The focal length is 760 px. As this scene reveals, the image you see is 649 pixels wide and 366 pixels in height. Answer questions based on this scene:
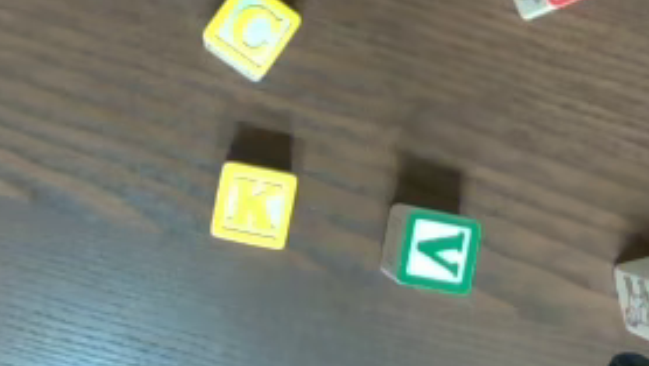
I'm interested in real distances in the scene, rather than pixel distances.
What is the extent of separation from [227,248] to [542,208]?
0.14 m

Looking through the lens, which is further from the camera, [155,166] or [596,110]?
[596,110]

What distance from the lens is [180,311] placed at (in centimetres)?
33.1

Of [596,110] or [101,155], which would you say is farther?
[596,110]

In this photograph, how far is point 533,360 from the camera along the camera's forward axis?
1.160 ft

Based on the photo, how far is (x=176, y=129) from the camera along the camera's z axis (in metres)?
0.33

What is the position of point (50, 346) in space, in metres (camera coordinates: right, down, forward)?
(-0.120, 0.071, 0.323)

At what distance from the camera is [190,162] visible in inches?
12.92

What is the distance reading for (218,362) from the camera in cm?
33.4

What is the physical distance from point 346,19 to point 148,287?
0.481 ft

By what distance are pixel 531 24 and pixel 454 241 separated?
10.7 centimetres

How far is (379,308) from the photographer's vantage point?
0.34 m

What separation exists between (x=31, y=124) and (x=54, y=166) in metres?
0.02

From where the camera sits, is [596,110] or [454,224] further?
[596,110]

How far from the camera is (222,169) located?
33.1 cm

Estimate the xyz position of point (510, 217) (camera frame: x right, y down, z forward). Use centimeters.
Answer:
(8.0, 1.5, 34.9)

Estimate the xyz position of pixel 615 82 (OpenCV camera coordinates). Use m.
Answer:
(0.127, -0.045, 0.353)

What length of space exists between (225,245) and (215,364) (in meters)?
0.05

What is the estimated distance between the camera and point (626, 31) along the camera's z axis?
0.35m

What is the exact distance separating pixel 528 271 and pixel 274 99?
0.14m

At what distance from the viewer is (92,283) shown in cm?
32.5
